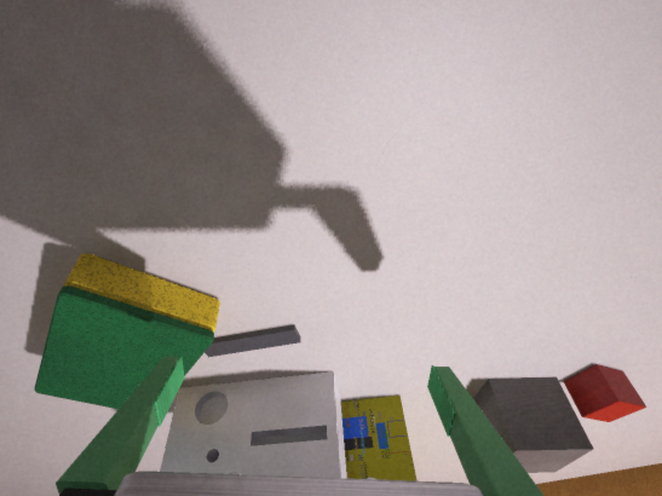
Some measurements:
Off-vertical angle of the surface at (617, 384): 0°
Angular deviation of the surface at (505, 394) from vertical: 0°
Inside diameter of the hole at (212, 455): 8 millimetres
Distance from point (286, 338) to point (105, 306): 102 millimetres
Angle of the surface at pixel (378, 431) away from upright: 0°
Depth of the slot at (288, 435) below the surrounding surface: 11 millimetres
